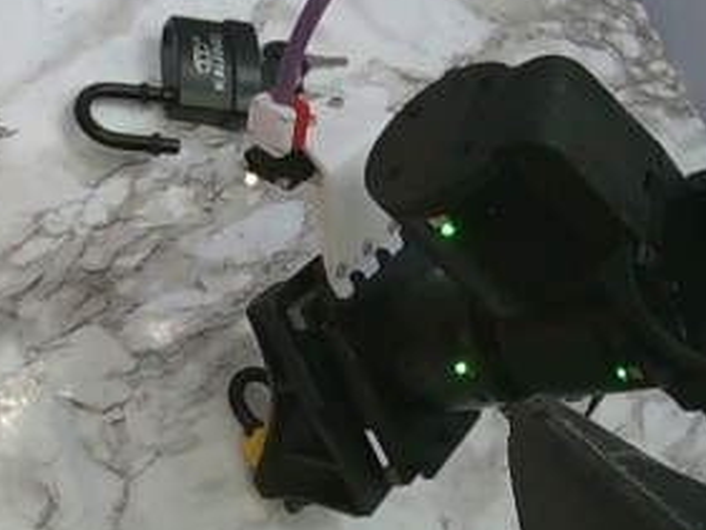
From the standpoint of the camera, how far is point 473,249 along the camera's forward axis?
0.985 ft

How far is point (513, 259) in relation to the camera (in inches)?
11.87

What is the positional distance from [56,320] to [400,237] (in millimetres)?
167

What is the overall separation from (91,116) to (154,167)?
43 mm

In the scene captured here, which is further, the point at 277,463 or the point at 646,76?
the point at 646,76

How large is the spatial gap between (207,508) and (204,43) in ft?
0.779

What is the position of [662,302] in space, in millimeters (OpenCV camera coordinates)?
(90, 11, 296)

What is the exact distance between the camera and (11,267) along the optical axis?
439 millimetres

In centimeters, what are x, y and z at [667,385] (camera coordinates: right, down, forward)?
(9.5, 3.7, 30.6)

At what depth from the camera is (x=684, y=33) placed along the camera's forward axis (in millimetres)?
850

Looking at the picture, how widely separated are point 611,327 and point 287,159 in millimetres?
138

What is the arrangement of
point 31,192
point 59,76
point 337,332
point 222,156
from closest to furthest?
point 337,332 < point 31,192 < point 59,76 < point 222,156

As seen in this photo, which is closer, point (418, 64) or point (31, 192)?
point (31, 192)

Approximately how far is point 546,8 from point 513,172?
501 mm

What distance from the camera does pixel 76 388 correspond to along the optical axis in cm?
43.8

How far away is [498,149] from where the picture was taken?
0.278 m

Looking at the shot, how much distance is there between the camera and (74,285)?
0.454 metres

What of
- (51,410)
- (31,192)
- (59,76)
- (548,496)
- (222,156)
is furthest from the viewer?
(222,156)

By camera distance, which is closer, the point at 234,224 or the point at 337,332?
the point at 337,332

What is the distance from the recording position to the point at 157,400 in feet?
1.506

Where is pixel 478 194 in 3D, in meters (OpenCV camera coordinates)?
(0.035, -0.020, 0.285)

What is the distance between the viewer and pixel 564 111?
0.913 ft
